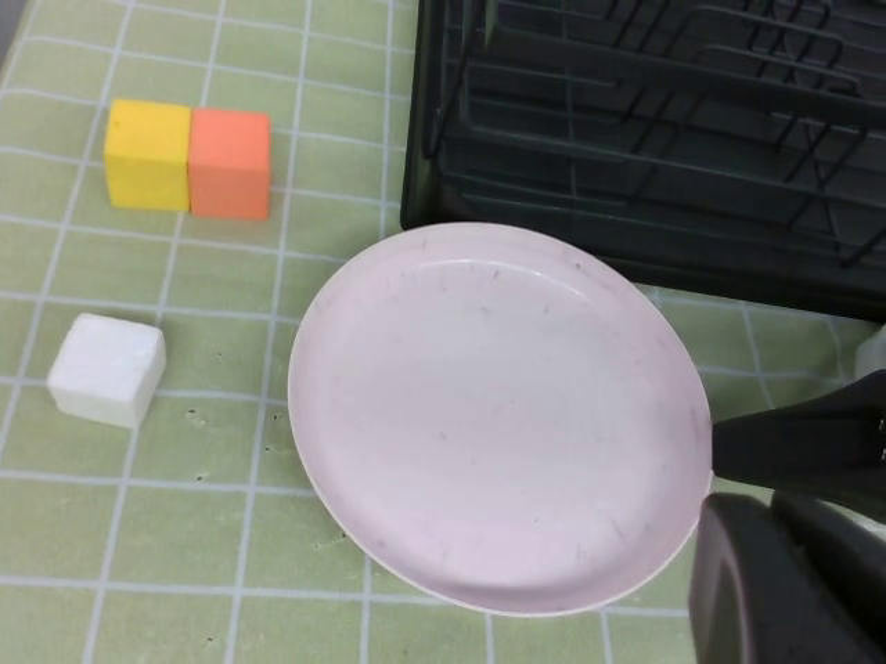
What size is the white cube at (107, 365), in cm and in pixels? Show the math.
Physical span ≈ 4.3 cm
Edges: (93, 421), (119, 319)
Span in pixels = √((119 - 93)² + (421 - 319)²) = 105 px
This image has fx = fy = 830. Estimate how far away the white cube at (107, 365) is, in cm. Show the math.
Distance from the camera = focal length × physical span / span in pixels = 830 × 4.3 / 105 = 34.0 cm
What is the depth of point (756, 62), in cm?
52.6
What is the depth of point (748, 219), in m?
0.452
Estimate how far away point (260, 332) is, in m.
0.385
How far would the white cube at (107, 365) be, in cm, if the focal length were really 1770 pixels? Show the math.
Distance from the camera = focal length × physical span / span in pixels = 1770 × 4.3 / 105 = 72.5 cm
